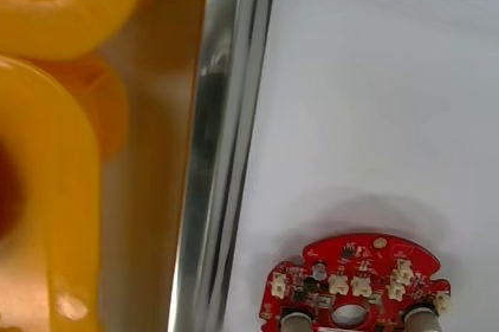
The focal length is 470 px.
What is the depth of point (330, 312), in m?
0.234
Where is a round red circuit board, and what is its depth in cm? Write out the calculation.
Pixel: (375, 279)
Opposite edges: (264, 296), (448, 296)
Size in the image = 448 - 264 = 184 px
Real size ≈ 8.9 cm
Depth = focal length * real size / size in the image = 470 * 8.9 / 184 = 22.7 cm
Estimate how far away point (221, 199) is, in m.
0.195
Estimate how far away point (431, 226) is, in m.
0.221
